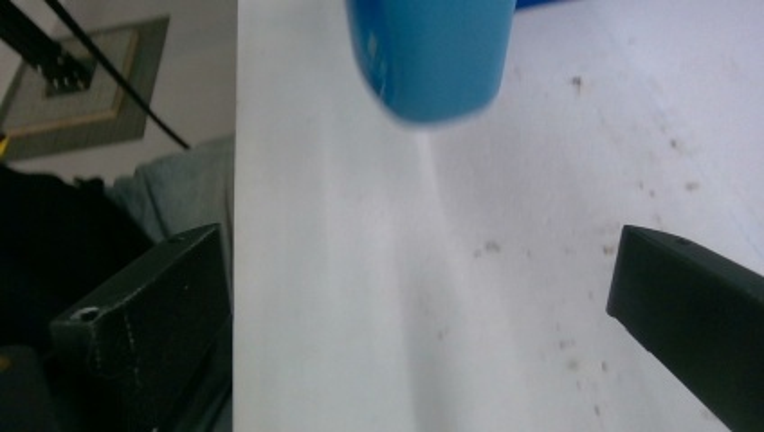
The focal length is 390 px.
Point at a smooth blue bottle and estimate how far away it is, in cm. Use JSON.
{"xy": [427, 42], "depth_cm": 10.7}
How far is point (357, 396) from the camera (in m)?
0.208
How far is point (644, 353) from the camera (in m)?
0.198
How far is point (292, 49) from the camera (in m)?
0.340
